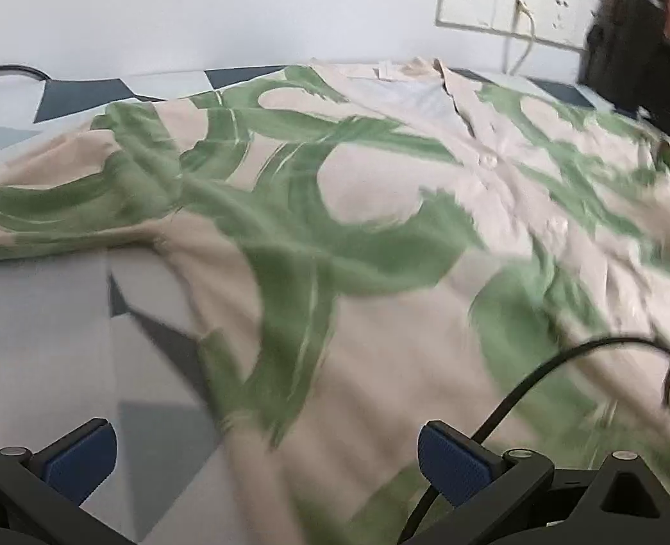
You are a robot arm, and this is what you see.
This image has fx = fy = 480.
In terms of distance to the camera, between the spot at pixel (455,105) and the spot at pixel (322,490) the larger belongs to the spot at pixel (455,105).
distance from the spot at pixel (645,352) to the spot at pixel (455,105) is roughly 32.5 cm
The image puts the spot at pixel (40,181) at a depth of 28.6 cm.
